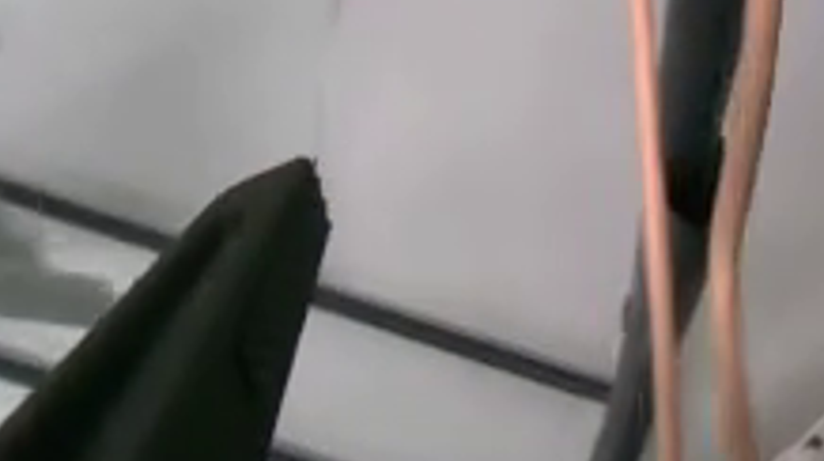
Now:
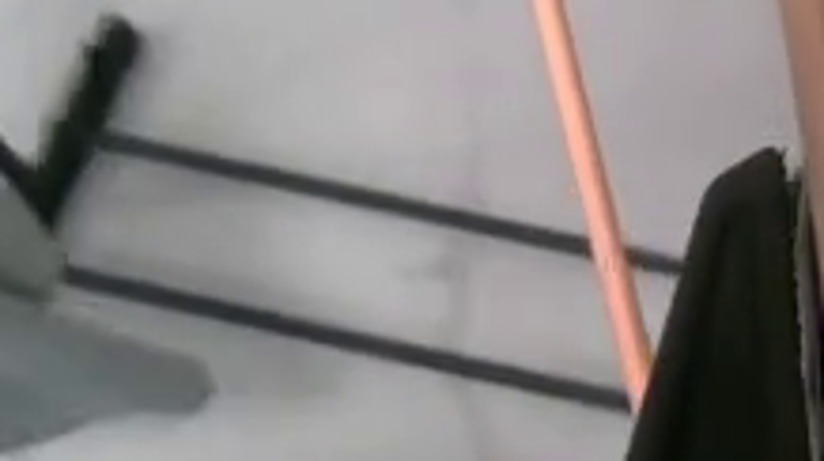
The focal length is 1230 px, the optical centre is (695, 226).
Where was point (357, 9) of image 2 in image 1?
[201, 16]
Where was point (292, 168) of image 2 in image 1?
[108, 199]
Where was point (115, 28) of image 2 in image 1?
out of view
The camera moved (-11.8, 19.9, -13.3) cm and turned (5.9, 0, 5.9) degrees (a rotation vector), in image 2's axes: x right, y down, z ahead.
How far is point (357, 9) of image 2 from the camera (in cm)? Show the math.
Same point in image 1: (201, 16)
Lens distortion: small
Corrected for the turn = (201, 16) rotated by (-5.9, 0, -5.9) degrees = (194, 195)
Shift in y = 195 - 9 = 186 px
Pixels from centre = 195 - 226 = -31 px
Depth = (focal length * move down - pixels from centre * move ahead) / shift = (1230 * 19.9 - (-31) * (-13.3)) / 186 = (24477 - 412.3) / 186 = 24064.7 / 186 = 129.4 cm
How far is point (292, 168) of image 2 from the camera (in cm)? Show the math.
Same point in image 1: (108, 199)
Lens distortion: small
Corrected for the turn = (108, 199) rotated by (-5.9, 0, -5.9) degrees = (112, 387)
Shift in y = 387 - 168 = 219 px
Pixels from centre = 387 - 226 = 161 px
Depth = (focal length * move down - pixels from centre * move ahead) / shift = (1230 * 19.9 - 161 * (-13.3)) / 219 = (24477 - (-2141.3)) / 219 = 26618.3 / 219 = 121.5 cm
